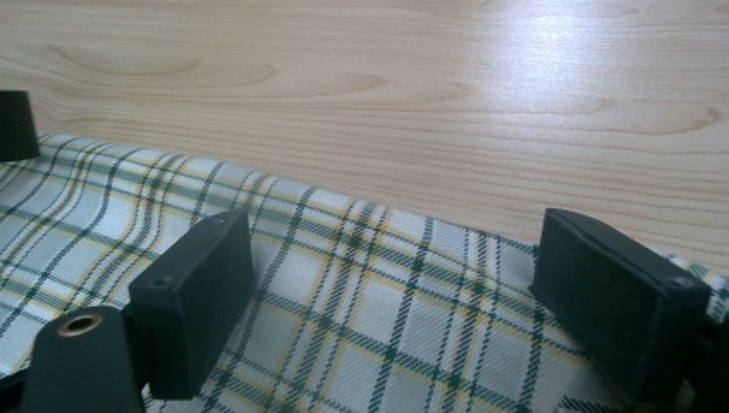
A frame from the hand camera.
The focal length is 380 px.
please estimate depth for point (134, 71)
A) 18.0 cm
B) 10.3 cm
A)
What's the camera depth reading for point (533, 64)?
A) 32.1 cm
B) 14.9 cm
B)
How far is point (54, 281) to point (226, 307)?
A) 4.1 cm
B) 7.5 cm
B)
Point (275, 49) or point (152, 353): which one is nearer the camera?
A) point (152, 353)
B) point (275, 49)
A)
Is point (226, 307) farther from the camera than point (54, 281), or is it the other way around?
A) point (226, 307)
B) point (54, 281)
B)
